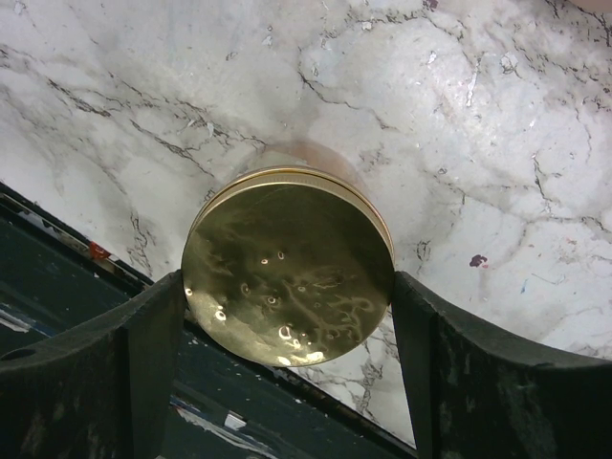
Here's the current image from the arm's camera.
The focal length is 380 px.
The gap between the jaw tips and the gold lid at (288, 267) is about 0.011 m.
